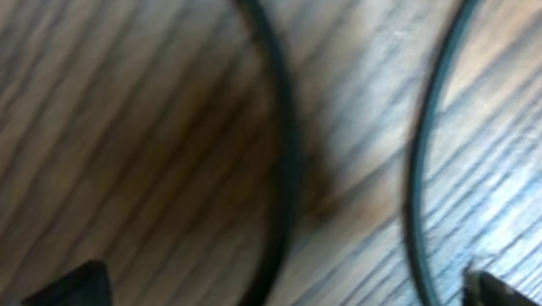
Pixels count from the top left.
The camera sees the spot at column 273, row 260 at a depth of 0.118 meters.
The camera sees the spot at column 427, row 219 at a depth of 0.116 meters.
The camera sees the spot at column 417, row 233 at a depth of 0.117 meters.
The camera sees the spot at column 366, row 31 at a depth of 0.104 meters.
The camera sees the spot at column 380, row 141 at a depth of 0.111 meters.
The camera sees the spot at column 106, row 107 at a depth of 0.106 meters.
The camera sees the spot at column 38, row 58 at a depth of 0.102 meters.
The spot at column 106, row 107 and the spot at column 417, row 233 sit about 0.082 meters from each other.
